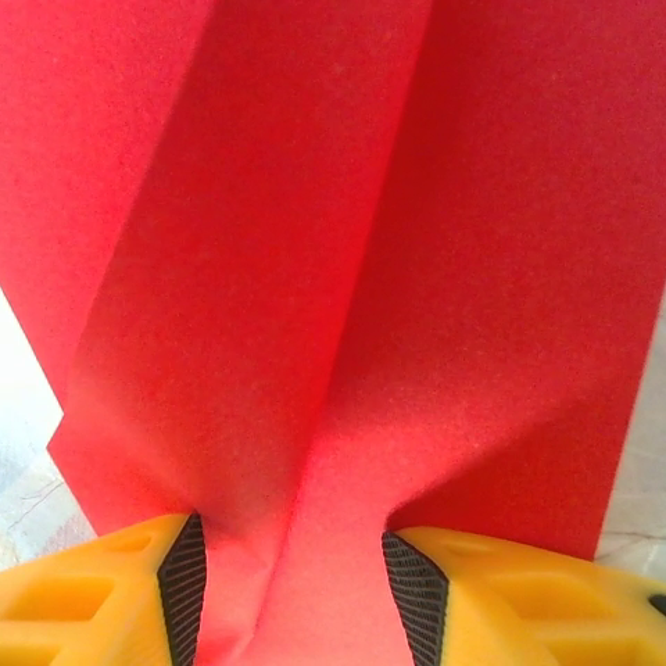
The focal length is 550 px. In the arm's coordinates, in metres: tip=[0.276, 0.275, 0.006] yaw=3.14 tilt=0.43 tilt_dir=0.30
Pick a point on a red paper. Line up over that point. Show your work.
Red paper: at (344, 249)
Where the gripper would land: (304, 540)
Error right in the image ≈ 0.005 m
Error up in the image ≈ 0.056 m
Image right, in the arm's axes = (cos(yaw), sin(yaw)) = (cos(3.14), sin(3.14)) = (-1.000, 0.002)
Image up, in the arm's axes = (-sin(yaw), cos(yaw)) = (-0.002, -1.000)
Move = error right × image right + error up × image up = 0.005 × (-1.000, 0.002) + 0.056 × (-0.002, -1.000) = (-0.005, -0.056) m
Target = tip + move = (0.276, 0.275) + (-0.005, -0.056) = (0.271, 0.219) m
Distance to move = √((-0.005)² + (-0.056)²) = 0.056 m
Lined up before the move (within 0.02 m)? 0.056 ≥ 0.02, so no
